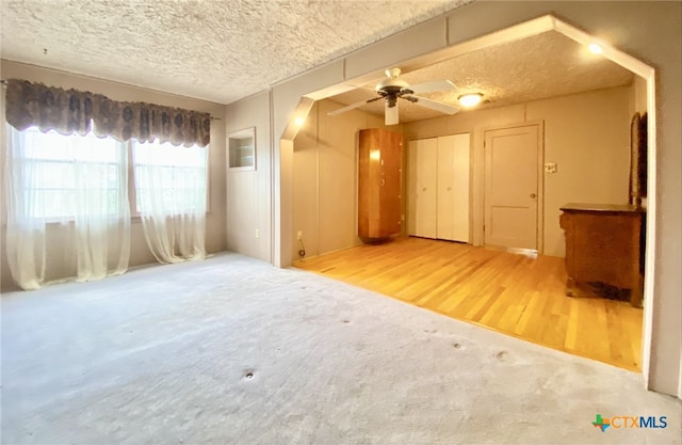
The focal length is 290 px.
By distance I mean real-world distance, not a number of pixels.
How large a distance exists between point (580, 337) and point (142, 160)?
511 cm

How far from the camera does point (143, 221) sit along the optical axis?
4020 millimetres

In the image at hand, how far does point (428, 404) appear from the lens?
1.48m

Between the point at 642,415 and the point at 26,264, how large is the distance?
520 cm

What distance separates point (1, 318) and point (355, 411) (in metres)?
3.07

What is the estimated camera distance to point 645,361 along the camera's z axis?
1680 mm

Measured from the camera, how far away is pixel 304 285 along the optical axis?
10.8ft

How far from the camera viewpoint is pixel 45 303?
277 cm

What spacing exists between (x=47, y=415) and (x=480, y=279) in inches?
147

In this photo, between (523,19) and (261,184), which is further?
(261,184)

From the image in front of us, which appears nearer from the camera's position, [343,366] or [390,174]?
[343,366]

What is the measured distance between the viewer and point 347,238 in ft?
17.5

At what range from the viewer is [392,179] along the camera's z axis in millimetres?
5562

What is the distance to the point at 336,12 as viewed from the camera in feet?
7.56

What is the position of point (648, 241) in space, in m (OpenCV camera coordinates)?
(1.76, 0.11, 1.67)

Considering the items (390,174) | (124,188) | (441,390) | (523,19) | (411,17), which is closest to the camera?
(441,390)

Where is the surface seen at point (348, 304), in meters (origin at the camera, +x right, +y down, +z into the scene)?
(0.08, 0.78, 2.76)

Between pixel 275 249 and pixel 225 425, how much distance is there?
2849 mm

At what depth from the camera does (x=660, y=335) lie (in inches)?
62.6

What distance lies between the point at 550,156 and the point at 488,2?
138 inches

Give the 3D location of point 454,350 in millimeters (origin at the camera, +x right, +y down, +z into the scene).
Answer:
(769, 867, 1974)

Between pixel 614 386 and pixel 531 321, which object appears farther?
pixel 531 321

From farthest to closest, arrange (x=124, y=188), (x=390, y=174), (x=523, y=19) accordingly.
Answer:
1. (x=390, y=174)
2. (x=124, y=188)
3. (x=523, y=19)
